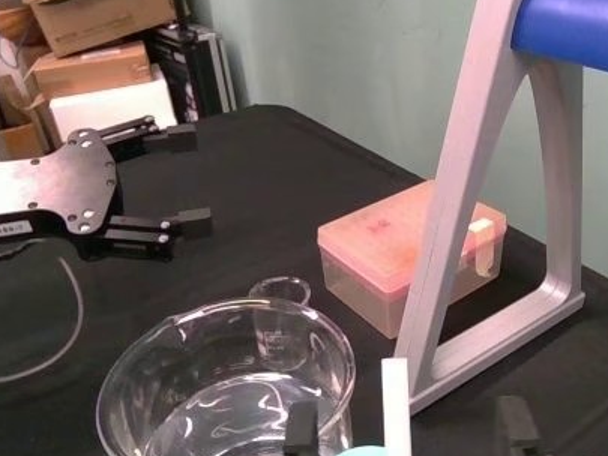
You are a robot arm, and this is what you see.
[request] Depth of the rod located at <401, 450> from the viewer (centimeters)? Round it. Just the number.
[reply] 16
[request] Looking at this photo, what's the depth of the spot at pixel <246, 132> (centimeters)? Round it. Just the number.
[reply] 73
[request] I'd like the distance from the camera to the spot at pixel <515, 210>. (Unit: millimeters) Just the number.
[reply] 880
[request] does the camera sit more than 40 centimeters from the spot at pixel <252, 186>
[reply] Yep
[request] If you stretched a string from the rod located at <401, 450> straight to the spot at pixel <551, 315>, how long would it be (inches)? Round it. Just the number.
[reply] 10
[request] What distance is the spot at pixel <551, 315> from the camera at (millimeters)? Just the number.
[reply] 382
